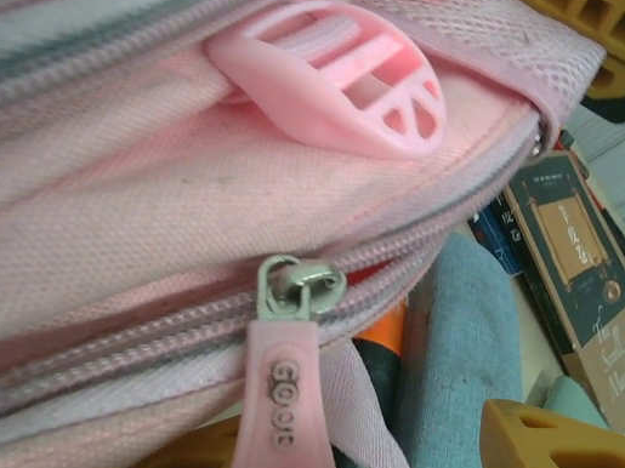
Question: The bag near [244, 74] moves left: farther from gripper?
Answer: yes

Question: Is it more than 4.9 centimetres in a straight line from the gripper's fingertips to the pink buckle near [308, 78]?
Answer: yes

